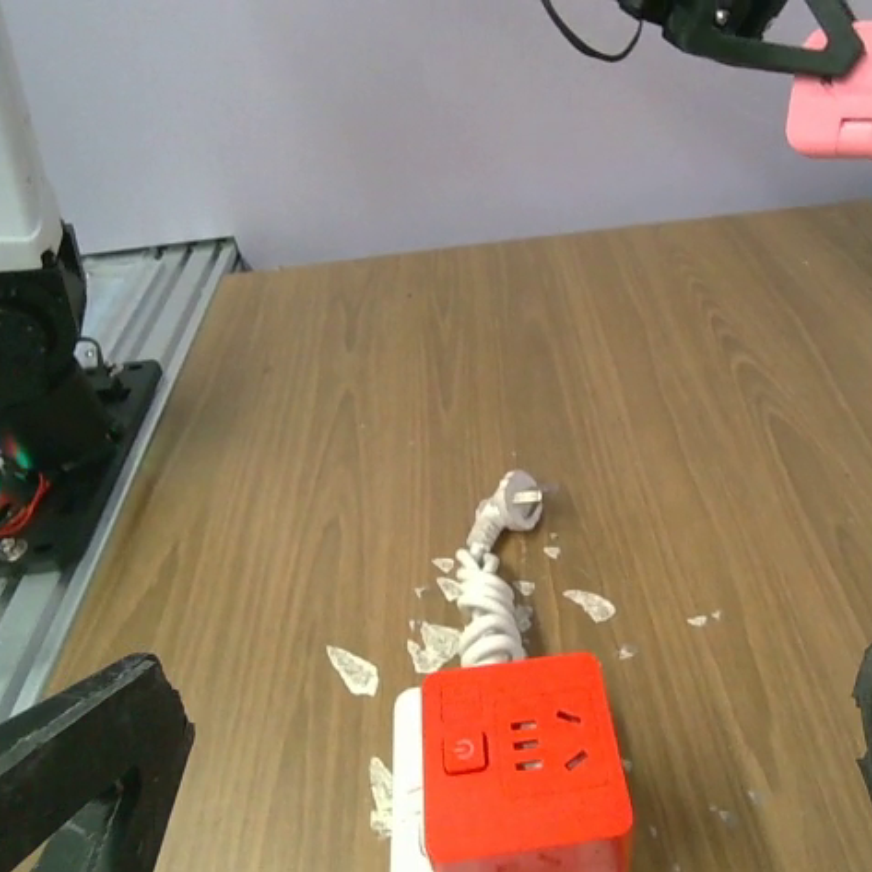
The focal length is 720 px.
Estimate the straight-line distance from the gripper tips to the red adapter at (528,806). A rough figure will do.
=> Estimated at 13cm.
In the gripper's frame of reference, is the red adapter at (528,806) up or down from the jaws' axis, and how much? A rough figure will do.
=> The gripper should go 11cm down.
